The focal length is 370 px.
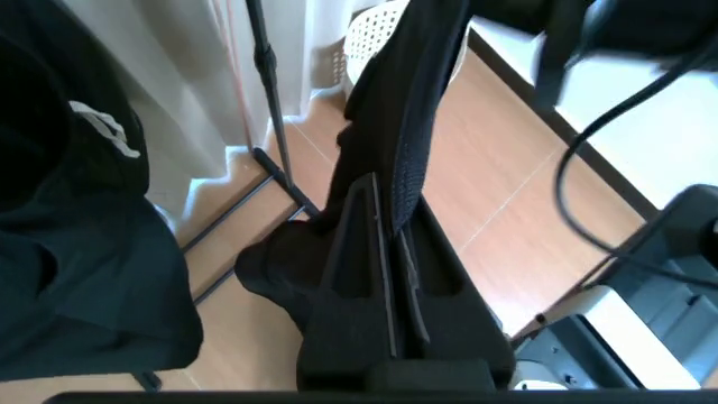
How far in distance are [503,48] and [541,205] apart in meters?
0.662

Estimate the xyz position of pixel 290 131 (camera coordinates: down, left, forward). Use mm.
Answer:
(-268, 258, 1431)

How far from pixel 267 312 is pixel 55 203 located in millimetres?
956

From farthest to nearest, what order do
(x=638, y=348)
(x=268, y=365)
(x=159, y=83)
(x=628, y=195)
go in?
(x=628, y=195) > (x=268, y=365) > (x=159, y=83) > (x=638, y=348)

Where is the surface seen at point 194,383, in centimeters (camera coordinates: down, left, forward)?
(58.3, 51.8, 116.8)

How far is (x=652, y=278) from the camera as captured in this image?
42.2cm

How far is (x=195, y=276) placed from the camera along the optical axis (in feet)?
4.109

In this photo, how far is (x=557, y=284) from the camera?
1363 mm

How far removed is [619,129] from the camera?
1.350 meters

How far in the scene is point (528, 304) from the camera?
1332 millimetres

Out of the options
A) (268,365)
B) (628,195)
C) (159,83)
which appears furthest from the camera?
(628,195)

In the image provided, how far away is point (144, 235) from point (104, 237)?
11.9 centimetres

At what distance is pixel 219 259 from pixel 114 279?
2.693ft

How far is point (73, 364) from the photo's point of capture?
361mm

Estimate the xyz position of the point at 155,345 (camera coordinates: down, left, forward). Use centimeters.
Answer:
(20.1, 28.1, 51.0)

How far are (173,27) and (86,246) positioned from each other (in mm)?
514

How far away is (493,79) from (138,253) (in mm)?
1538

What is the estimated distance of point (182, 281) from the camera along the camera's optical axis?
0.646 m

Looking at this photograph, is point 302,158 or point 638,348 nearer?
point 638,348

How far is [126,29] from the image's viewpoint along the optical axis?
2.103ft

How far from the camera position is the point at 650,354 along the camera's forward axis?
0.396 m

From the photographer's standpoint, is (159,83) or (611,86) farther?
(611,86)

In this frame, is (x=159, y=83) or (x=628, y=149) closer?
(x=159, y=83)
